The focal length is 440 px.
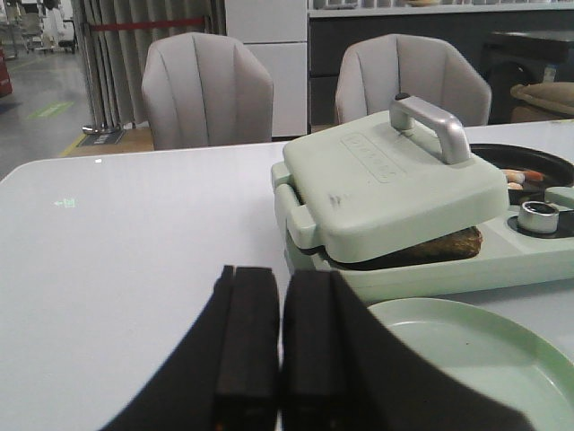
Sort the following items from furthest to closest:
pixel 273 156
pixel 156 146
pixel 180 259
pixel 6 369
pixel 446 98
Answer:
pixel 156 146, pixel 446 98, pixel 273 156, pixel 180 259, pixel 6 369

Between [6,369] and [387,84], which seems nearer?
[6,369]

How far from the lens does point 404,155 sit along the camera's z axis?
1.444 ft

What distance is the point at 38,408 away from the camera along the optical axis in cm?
32.3

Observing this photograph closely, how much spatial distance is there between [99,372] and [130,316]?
0.069m

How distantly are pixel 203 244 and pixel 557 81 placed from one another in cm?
189.8

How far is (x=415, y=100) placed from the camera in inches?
18.60

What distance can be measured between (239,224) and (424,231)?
0.939 ft

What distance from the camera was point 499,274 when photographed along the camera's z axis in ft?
1.297

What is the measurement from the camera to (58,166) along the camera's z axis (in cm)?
82.4

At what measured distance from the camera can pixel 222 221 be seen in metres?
0.597

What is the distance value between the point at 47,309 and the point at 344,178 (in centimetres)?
31.7

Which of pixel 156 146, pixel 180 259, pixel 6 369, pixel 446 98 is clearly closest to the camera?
pixel 6 369

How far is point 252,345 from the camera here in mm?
84

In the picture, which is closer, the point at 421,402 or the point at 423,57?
the point at 421,402

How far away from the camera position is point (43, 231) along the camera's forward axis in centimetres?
58.5

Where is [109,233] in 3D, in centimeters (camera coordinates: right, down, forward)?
(-23.1, 4.9, 57.5)

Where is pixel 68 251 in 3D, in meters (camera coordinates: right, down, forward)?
(-0.264, 0.068, 0.534)

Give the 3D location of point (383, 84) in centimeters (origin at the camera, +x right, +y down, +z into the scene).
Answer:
(30.4, -35.2, 140.3)

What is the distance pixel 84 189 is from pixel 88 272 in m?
0.270

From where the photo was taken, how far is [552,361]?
0.328 meters
